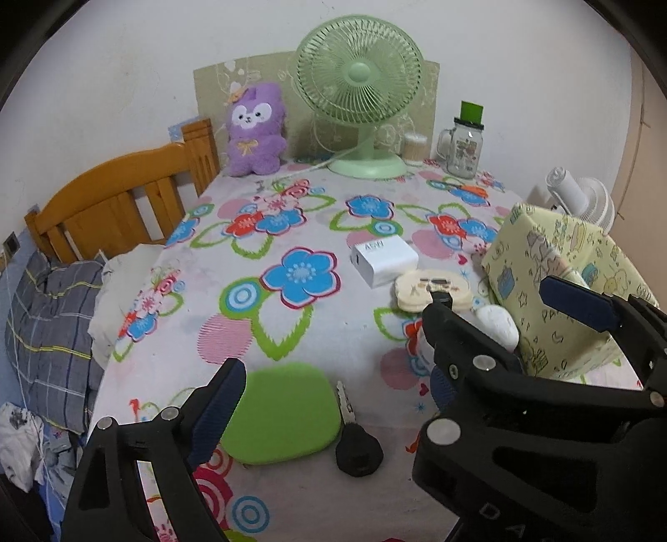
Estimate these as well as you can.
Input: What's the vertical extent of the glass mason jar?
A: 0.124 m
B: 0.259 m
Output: A
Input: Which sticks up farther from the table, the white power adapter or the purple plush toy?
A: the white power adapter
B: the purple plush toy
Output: B
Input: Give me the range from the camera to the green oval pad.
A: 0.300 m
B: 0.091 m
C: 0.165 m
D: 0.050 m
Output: C
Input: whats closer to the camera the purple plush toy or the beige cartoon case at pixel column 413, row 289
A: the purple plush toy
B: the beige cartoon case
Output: B
